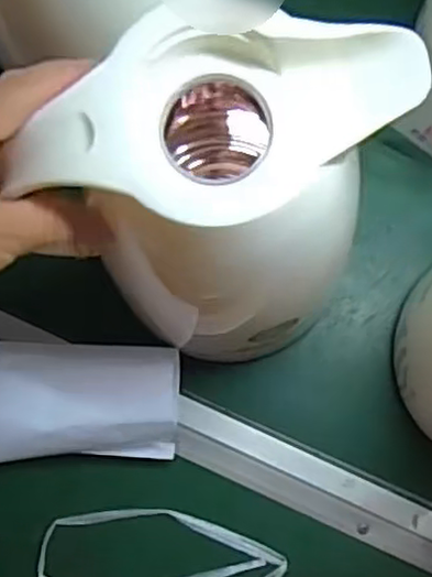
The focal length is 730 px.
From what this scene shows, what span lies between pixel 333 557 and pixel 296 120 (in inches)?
12.29

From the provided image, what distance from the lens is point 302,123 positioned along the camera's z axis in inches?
12.50

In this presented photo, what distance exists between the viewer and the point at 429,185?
549 mm

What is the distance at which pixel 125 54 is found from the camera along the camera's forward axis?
319 mm

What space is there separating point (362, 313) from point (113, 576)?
259 mm

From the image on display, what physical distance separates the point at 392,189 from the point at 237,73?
24.3 cm

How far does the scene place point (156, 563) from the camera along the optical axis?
0.492m

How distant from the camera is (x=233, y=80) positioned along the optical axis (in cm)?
33.5

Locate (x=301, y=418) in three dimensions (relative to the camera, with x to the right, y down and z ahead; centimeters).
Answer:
(6.3, 9.7, 52.8)

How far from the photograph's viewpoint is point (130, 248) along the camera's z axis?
0.360 meters

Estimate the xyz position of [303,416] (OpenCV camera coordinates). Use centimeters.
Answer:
(6.5, 9.5, 52.8)

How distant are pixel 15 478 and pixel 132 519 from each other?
8.8cm

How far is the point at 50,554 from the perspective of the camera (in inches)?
19.48

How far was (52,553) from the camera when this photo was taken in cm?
49.5

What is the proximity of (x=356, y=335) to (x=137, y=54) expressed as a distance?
28.3 centimetres

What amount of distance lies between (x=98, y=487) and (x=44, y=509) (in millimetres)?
41

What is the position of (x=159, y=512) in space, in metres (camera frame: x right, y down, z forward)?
(-0.040, 0.158, 0.497)

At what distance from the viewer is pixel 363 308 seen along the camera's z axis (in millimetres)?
529
